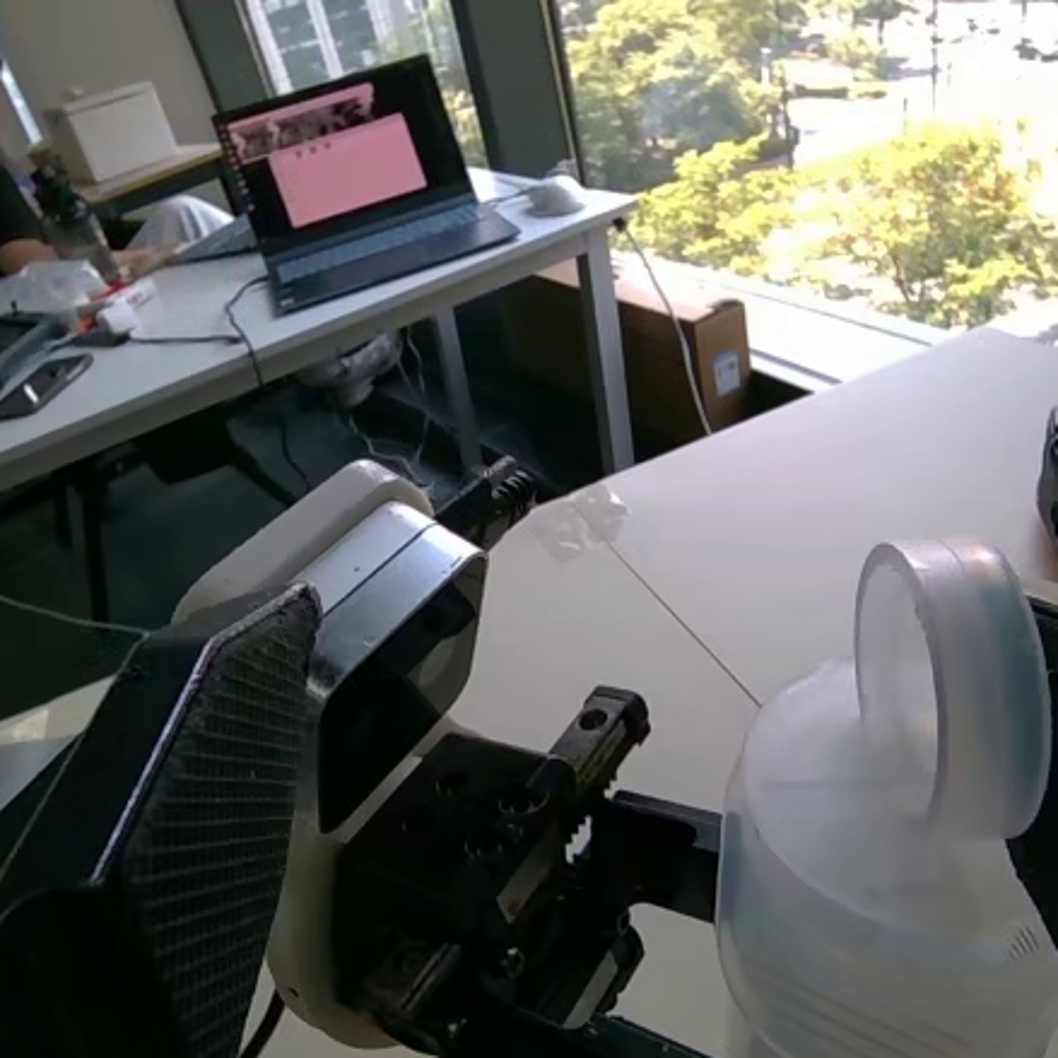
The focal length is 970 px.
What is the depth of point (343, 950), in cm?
14.8
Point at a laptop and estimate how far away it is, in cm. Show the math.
Pixel: (348, 169)
Endpoints: (249, 215), (458, 148)
Size in pixels = √((458 - 249)² + (215 - 148)²) = 219 px
Real size ≈ 23.6 cm
Distance from the camera = focal length × real size / size in pixels = 970 × 23.6 / 219 = 104.5 cm
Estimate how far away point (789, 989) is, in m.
0.126
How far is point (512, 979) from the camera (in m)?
0.153
